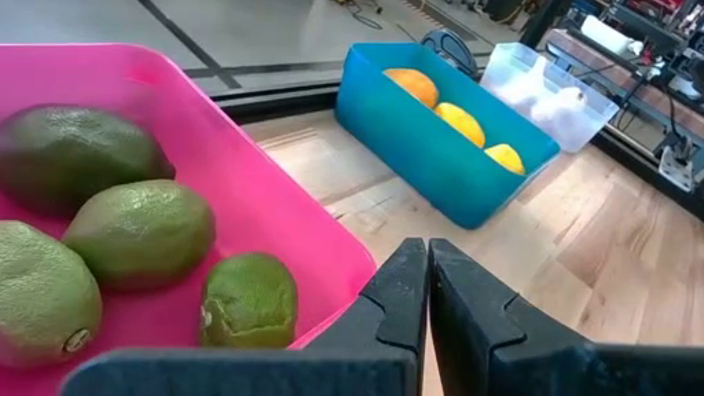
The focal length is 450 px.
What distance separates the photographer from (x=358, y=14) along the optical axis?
3699mm

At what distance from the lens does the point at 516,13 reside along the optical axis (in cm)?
533.7

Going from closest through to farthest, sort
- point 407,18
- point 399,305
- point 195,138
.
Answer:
point 399,305
point 195,138
point 407,18

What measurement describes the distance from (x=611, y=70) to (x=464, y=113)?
1.403 meters

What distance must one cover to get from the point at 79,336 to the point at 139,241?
0.040 metres

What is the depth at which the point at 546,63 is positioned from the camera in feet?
2.136

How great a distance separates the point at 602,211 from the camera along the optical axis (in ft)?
1.594

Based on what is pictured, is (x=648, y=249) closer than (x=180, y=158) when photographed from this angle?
No

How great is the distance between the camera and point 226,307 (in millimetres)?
182

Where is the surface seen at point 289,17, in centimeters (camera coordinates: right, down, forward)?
(-42.3, -123.9, 304.8)

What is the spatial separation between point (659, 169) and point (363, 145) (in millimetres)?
503

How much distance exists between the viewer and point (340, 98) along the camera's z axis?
390 millimetres

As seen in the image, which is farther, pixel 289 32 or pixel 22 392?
pixel 289 32

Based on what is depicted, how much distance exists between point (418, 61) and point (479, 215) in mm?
194

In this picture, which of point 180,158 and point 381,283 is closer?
point 381,283

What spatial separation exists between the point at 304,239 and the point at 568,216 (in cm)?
33.8

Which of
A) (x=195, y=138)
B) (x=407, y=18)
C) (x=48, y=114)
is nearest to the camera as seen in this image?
(x=48, y=114)

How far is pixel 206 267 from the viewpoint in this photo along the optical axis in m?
0.235

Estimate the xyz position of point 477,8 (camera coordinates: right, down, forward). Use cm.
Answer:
(161.8, -242.9, 551.1)

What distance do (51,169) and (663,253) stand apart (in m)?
0.546

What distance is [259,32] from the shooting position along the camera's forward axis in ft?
8.809

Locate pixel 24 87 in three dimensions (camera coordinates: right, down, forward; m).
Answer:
(-0.151, -0.051, 0.215)

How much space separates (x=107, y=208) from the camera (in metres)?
0.191
